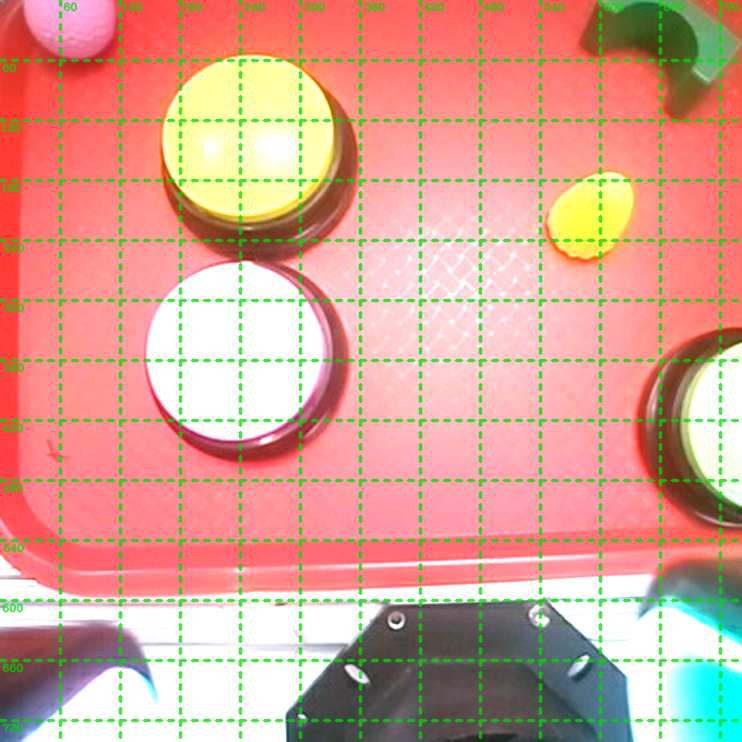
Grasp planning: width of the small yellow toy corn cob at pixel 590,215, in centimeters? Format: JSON {"answer_cm": 4.1}
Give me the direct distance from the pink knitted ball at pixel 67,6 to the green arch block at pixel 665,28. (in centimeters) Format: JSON {"answer_cm": 26.7}
